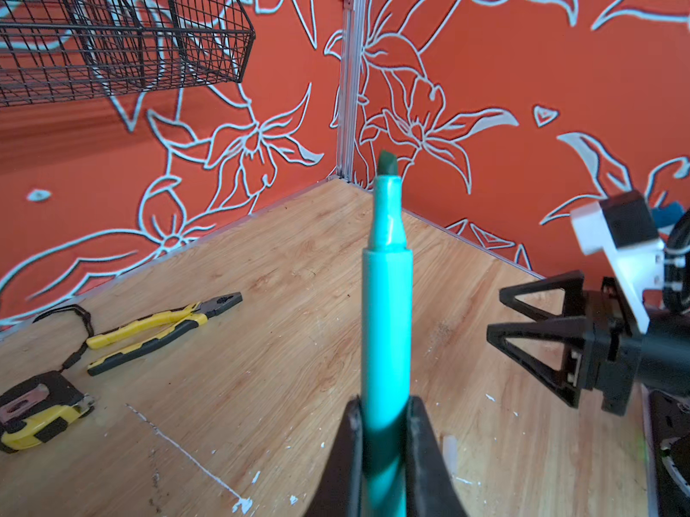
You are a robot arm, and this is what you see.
[request] How far from point (327, 481) is the green pen at (386, 313)? In cm, please.
[reply] 3.7 cm.
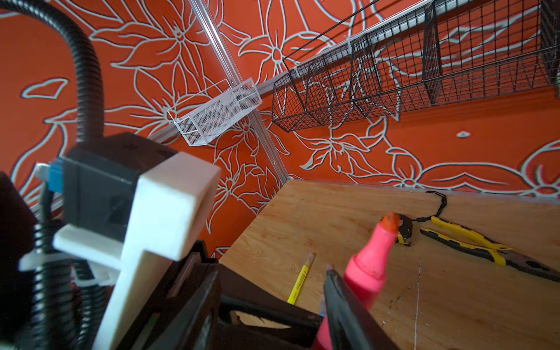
[request] How far from point (465, 52) is the yellow pen at (299, 280)? In cm, please.
[reply] 54.3 cm.
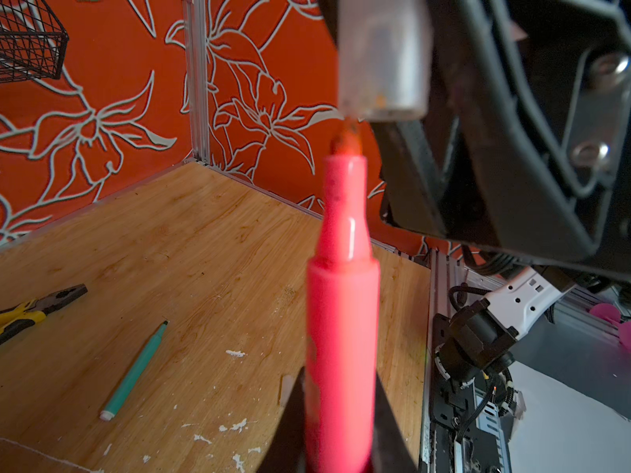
[request] How far from point (137, 23) is the green pen at (135, 371)? In cm, please.
[reply] 59.5 cm.
